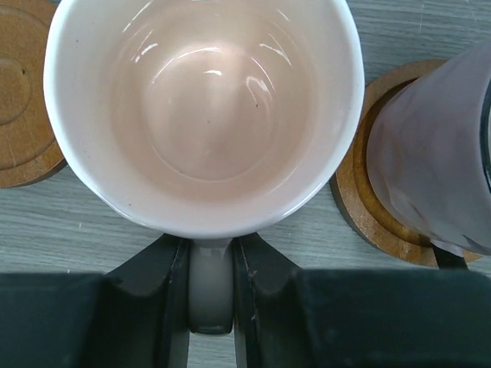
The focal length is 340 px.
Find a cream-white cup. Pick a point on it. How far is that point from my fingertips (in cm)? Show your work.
Where the fingertips would meet: pixel (211, 218), depth: about 14.9 cm
Cream-white cup: pixel (205, 145), depth: about 13.6 cm
Ahead = object depth - fingertip depth = 13.6 - 14.9 = -1.3 cm
Right of the fingertips: about -0.2 cm
Down from the fingertips: about -3.1 cm
Distance = sqrt(ahead^2 + right^2 + down^2) = sqrt((-1.3)^2 + (-0.2)^2 + (-3.1)^2) = 3.4 cm
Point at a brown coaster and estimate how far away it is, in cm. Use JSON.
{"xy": [1, 143], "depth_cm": 18.2}
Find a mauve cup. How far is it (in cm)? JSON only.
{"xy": [433, 138], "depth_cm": 11.5}
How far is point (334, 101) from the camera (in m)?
0.100
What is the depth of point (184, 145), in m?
0.136
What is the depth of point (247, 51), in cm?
12.9
